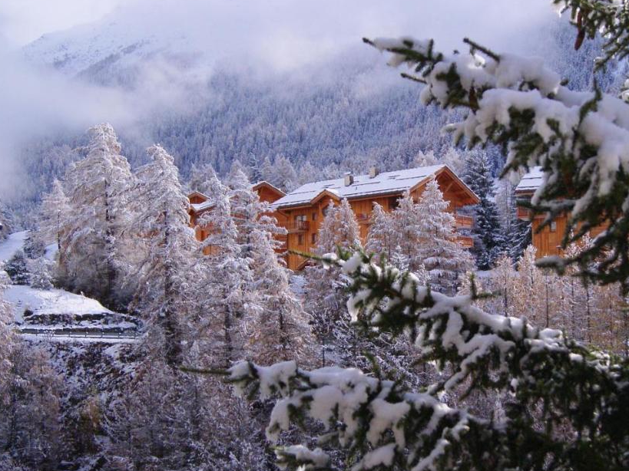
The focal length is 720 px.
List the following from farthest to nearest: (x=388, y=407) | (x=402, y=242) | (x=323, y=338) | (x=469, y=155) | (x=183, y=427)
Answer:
1. (x=469, y=155)
2. (x=402, y=242)
3. (x=323, y=338)
4. (x=183, y=427)
5. (x=388, y=407)

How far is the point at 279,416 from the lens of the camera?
3.41 meters

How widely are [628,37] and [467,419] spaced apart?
2.80 m

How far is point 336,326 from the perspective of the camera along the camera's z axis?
91.7ft

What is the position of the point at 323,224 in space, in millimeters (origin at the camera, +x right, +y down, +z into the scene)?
(625, -700, 46366)

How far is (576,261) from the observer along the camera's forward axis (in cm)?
344

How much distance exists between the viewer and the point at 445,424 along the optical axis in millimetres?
3630

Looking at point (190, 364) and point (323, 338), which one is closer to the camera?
point (190, 364)

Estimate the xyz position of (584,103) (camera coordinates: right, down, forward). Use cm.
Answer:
(112, -55, 294)

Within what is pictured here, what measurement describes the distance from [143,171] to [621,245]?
109 ft

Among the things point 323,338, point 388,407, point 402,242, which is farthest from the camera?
point 402,242

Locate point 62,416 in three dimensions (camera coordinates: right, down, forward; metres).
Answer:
(-11.11, 8.03, 32.52)

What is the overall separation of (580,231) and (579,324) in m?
32.0

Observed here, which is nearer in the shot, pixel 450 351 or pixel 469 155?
pixel 450 351

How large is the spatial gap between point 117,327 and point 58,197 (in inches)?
1363

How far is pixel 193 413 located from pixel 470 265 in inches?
765

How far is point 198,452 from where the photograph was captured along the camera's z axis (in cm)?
2563

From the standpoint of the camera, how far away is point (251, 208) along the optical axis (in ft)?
111

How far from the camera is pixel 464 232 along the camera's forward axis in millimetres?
50837

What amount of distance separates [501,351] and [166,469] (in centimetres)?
2375

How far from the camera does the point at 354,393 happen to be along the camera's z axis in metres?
3.50

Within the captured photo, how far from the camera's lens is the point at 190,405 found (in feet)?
87.2

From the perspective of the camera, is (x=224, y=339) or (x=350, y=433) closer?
(x=350, y=433)
